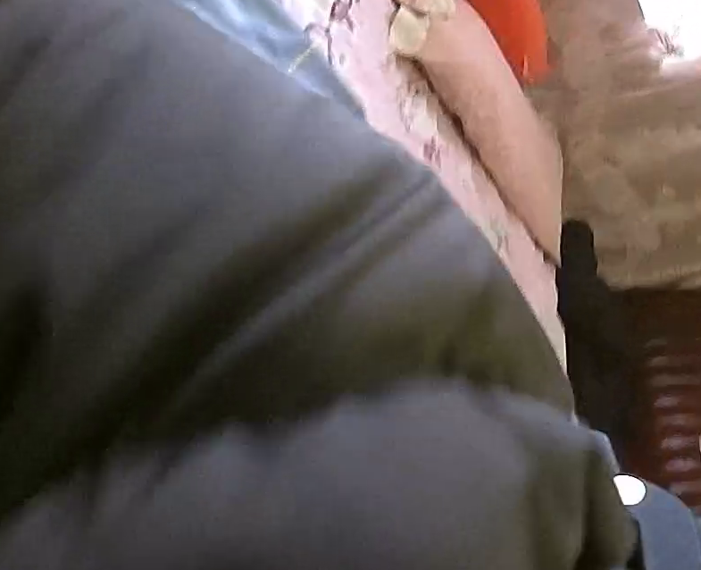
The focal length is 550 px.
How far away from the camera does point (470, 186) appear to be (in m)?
0.93

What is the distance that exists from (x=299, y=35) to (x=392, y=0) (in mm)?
419

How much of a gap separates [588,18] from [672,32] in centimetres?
22.0

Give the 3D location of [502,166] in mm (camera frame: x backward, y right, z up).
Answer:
(-1018, 290, 230)

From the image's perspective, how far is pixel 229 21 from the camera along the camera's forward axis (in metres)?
0.42

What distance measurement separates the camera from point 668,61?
112.0 centimetres

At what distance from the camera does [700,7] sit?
3.247ft

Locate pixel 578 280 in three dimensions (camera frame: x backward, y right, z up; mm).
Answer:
(-1194, 523, 8)

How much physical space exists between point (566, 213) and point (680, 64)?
0.54 m

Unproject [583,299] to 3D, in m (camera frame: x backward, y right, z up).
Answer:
(-1.154, 0.519, -0.037)

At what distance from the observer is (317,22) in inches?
22.36

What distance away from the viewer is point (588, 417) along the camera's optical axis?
111.4 centimetres

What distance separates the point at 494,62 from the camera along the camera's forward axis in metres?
0.93

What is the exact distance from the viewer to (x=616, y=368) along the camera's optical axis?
1.10 m

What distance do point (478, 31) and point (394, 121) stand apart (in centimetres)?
34.9

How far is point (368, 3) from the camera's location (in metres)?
0.75
